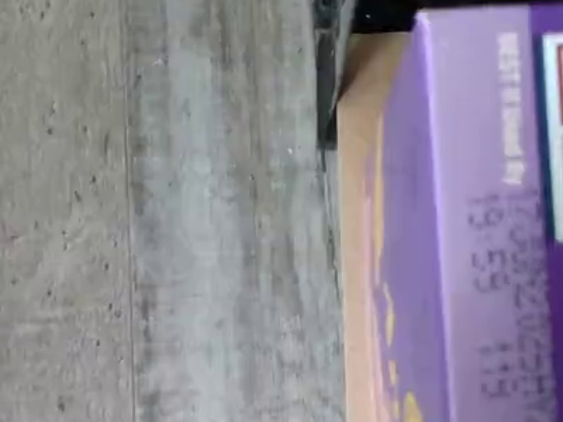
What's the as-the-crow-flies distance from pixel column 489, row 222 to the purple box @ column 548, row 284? 1.0 cm
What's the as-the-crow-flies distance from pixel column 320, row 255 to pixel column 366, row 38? 11.1 cm
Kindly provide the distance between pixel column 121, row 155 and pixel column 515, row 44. 29.3 cm
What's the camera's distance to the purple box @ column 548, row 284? 10.0 cm
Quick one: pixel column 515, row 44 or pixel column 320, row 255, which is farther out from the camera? Pixel column 320, row 255
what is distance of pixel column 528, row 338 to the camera 10.0 cm
